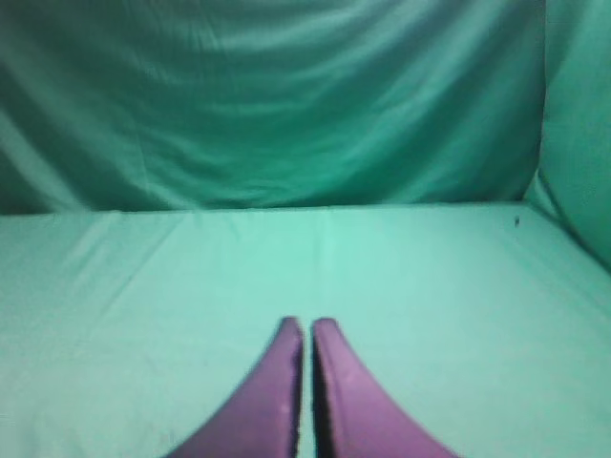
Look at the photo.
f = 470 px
[INFO] the surface at (332, 369) depth: 3 in
[INFO] real distance the surface at (291, 93) to the surface at (332, 369): 25 in
[INFO] true distance the surface at (103, 194) to the surface at (418, 305): 23 in
[INFO] camera range to the surface at (103, 194): 32 in
[INFO] spatial distance the surface at (592, 23) to the surface at (145, 172): 26 in
